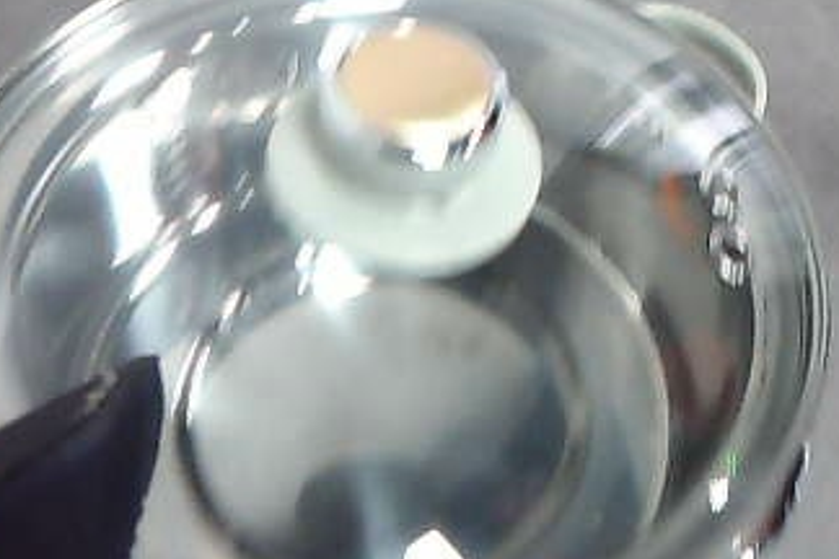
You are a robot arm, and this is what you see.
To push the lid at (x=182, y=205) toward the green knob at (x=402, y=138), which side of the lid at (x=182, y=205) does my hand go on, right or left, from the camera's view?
left
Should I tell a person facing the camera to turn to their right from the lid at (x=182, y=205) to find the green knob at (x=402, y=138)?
no
